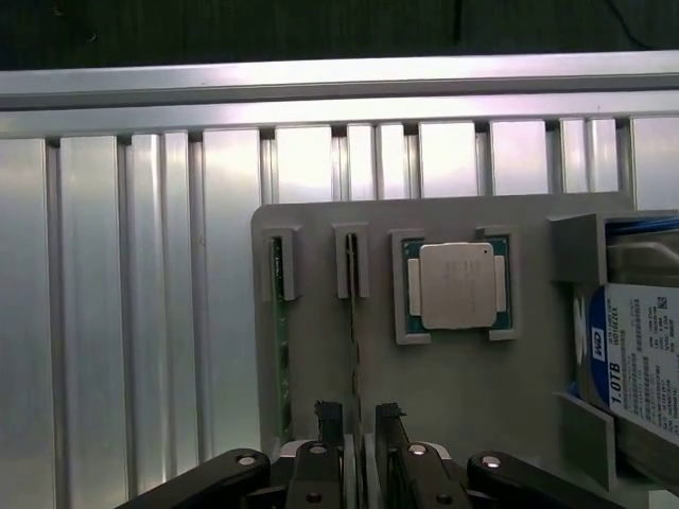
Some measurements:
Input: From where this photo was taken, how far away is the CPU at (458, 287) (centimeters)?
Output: approximately 20.8 centimeters
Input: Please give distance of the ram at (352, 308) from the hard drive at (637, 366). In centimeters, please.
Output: approximately 12.6 centimeters
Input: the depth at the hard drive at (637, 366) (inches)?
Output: approximately 6.8 inches
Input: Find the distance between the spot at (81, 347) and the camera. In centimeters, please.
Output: approximately 22.9 centimeters
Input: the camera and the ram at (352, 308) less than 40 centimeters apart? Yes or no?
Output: yes
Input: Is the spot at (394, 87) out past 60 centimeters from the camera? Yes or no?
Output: no
